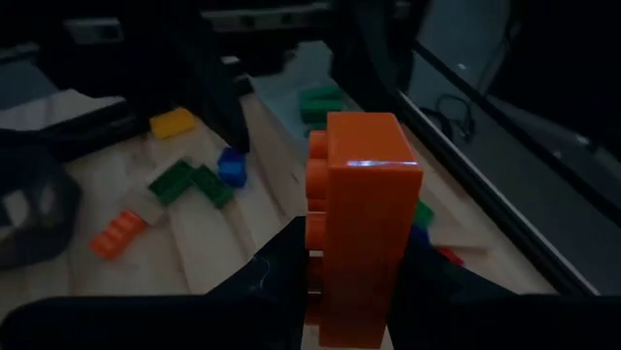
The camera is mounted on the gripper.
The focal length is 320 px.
[INFO] line length the surface at [208, 56] to the surface at [431, 78]: 193.9 centimeters
[INFO] the orange brick seen at [364, 219] distance from viewpoint: 7.1 centimeters
[INFO] d(the surface at [564, 247], the orange brick seen at [364, 219]): 155.3 centimeters
[INFO] nearest to cam (the surface at [479, 103]|the surface at [370, 288]): The surface at [370, 288]
[INFO] viewer distance to the surface at [463, 239]: 39.2 centimeters
[INFO] the surface at [564, 247] z distance from camera: 123.8 centimeters
